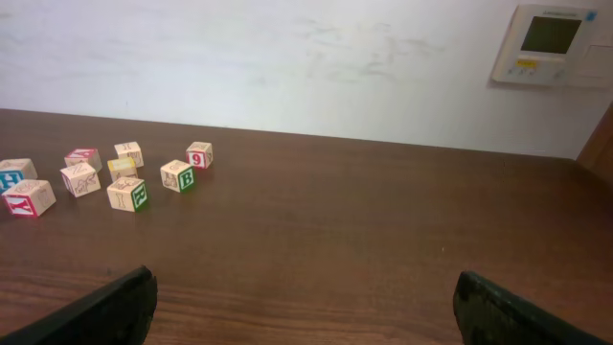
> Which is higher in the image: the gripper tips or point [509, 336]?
The gripper tips
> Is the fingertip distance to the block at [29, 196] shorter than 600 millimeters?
Yes
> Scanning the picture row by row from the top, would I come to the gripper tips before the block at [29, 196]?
No
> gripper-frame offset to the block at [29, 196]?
Left: 305 millimeters, down: 96 millimeters, forward: 224 millimeters
